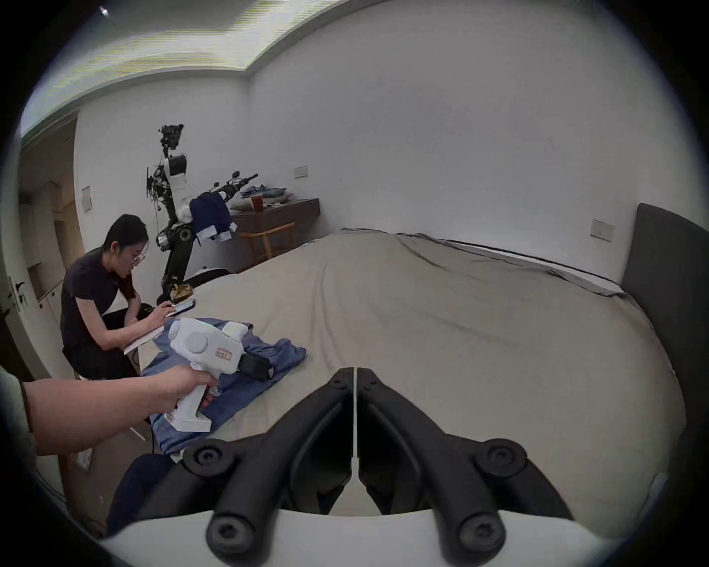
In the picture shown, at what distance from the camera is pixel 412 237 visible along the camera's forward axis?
122.9cm

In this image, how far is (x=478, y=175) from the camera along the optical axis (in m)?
0.882

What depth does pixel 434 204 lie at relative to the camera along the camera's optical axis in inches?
42.89

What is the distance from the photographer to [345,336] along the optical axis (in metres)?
0.513

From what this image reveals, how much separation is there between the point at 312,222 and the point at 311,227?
0.043 meters

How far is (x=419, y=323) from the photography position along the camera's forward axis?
53.7 cm

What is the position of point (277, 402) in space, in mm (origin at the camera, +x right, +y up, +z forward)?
(-149, -228, 347)

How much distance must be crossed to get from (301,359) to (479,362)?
399mm

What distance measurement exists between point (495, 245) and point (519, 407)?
0.975m

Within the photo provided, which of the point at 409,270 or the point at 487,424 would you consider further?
the point at 409,270

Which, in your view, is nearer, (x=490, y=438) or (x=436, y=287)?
(x=490, y=438)

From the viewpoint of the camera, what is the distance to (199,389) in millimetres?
253

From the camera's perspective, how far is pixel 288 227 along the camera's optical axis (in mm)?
1486

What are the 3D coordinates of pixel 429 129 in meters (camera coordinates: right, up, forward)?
(0.404, 0.835, 0.893)

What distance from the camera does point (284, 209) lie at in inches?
55.95

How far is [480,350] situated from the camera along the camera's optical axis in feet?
1.388

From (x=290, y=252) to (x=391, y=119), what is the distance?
0.979m

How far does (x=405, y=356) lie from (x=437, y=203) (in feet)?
3.135

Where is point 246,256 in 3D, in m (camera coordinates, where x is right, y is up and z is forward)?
(-0.774, 0.199, 1.380)

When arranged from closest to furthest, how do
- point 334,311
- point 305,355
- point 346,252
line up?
point 305,355 → point 334,311 → point 346,252

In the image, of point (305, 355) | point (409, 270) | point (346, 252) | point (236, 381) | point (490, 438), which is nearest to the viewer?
point (490, 438)

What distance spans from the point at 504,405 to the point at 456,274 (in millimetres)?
572

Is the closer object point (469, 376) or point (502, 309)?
point (469, 376)
